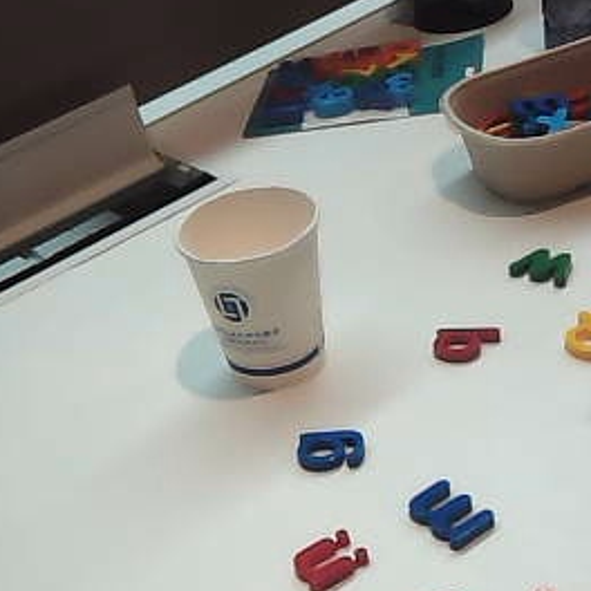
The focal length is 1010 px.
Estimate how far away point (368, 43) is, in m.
0.876
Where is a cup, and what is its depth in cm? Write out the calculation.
Location: (240, 231)
Edge pixels: (245, 190), (256, 389)
Apparent size = √((256 - 245)² + (389 - 190)²) = 199 px
Actual size ≈ 10.3 cm
Depth = focal length × actual size / apparent size = 1010 × 10.3 / 199 = 52.3 cm
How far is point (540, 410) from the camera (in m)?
0.472
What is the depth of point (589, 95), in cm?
65.5
